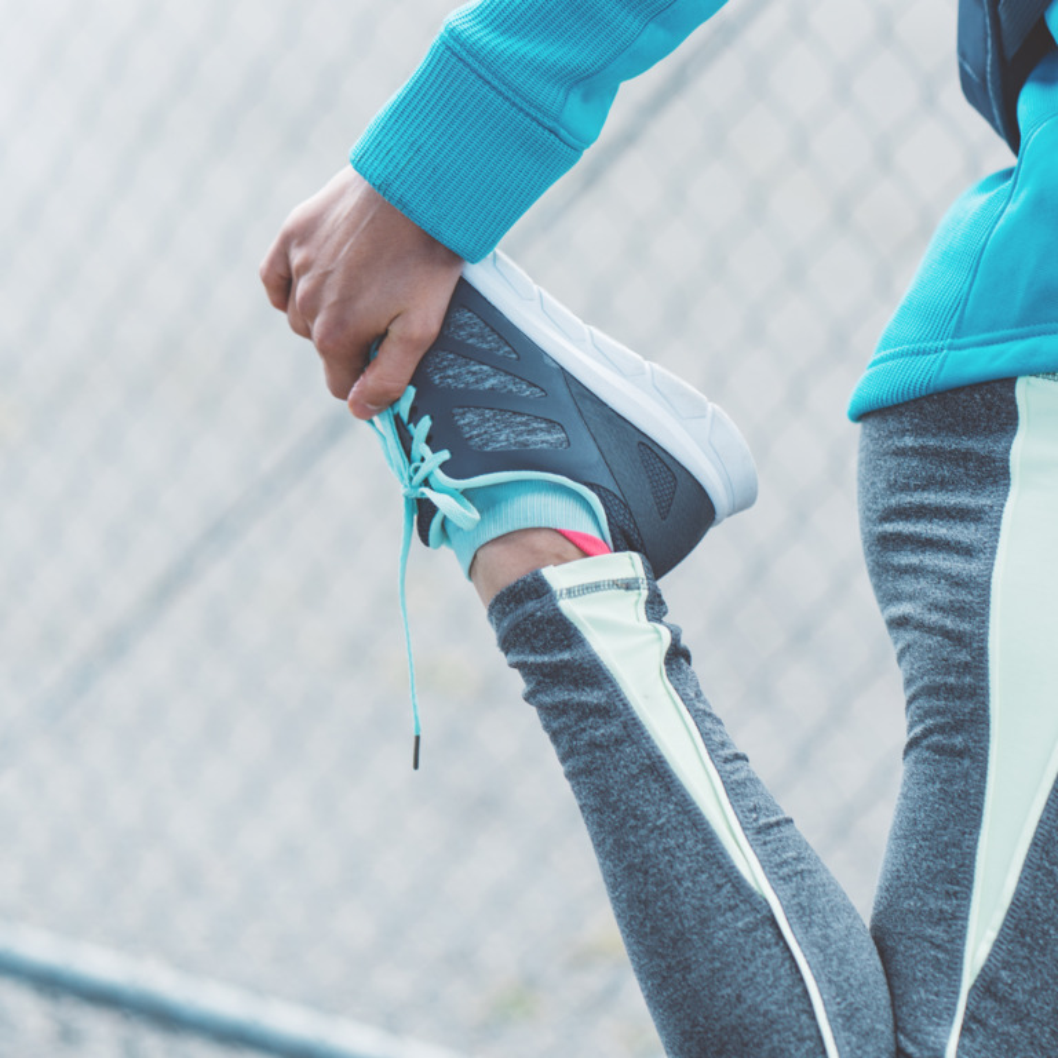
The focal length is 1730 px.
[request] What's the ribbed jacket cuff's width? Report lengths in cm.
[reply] 9.3 centimetres
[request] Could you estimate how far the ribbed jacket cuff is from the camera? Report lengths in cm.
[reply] 90.6 centimetres
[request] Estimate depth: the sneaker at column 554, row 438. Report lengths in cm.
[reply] 96.8 centimetres
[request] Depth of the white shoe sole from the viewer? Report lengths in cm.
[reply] 100.2 centimetres
